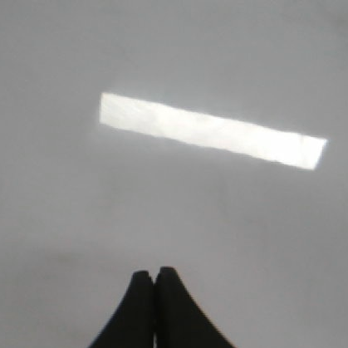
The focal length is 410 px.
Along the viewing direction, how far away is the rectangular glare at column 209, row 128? About 0.217 metres
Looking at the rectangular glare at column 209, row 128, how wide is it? About 0.018 metres
